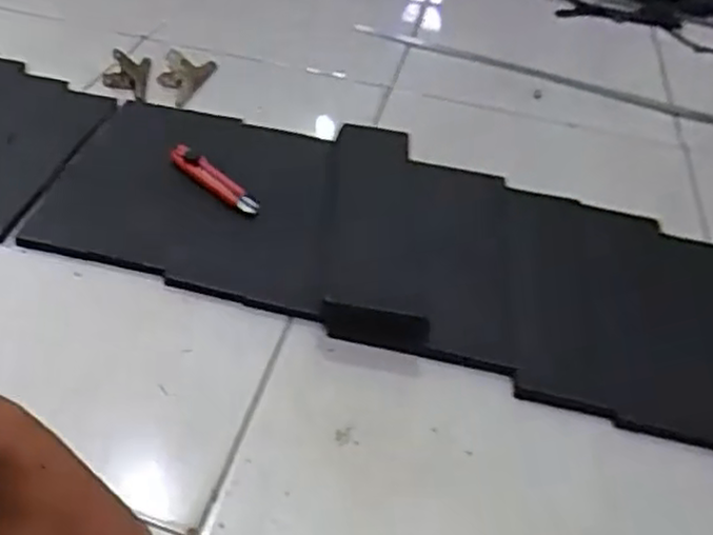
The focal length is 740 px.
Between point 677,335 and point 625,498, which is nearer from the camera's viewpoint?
point 625,498

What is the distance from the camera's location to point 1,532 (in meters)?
0.318

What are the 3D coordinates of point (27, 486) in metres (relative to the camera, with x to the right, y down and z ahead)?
(-0.150, 0.101, 0.317)

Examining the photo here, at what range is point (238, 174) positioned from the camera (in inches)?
33.25

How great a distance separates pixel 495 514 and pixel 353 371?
164mm

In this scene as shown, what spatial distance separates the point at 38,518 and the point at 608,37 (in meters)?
1.396

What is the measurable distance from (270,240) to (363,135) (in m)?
0.192

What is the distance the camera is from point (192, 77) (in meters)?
1.069

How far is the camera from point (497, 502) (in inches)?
23.08

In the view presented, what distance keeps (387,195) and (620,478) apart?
384mm

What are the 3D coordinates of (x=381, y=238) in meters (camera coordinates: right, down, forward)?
(0.023, -0.032, 0.845)

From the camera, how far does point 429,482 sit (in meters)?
0.586

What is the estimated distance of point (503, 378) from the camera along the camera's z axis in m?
0.694

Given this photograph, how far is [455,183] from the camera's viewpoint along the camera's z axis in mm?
922

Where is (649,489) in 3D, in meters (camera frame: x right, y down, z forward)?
(0.216, 0.169, 0.629)

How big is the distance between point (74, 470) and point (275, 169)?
55.0 centimetres

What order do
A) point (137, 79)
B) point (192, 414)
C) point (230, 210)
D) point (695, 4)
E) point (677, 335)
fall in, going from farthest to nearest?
point (695, 4), point (137, 79), point (230, 210), point (677, 335), point (192, 414)

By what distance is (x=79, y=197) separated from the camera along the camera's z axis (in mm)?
833

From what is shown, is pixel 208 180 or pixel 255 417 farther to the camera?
pixel 208 180

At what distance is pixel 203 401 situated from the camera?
24.04 inches

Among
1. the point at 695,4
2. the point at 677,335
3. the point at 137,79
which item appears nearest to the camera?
the point at 677,335

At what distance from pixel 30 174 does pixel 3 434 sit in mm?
617

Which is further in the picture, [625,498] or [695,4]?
[695,4]
